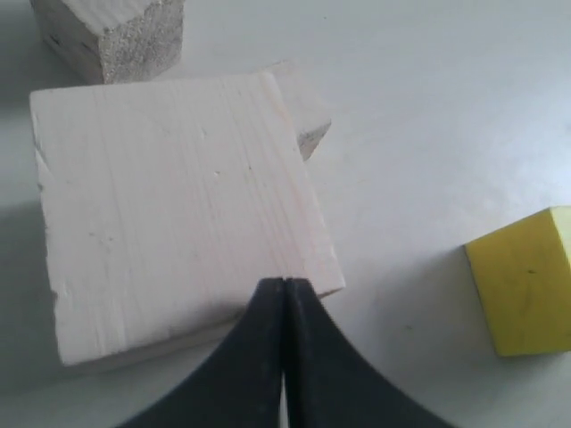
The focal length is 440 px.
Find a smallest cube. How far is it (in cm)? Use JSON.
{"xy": [520, 263], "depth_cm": 21.2}
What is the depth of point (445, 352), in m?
0.220
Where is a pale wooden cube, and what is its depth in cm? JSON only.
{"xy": [111, 40], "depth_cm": 18.5}
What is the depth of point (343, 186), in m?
0.240
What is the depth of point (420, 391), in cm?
20.9
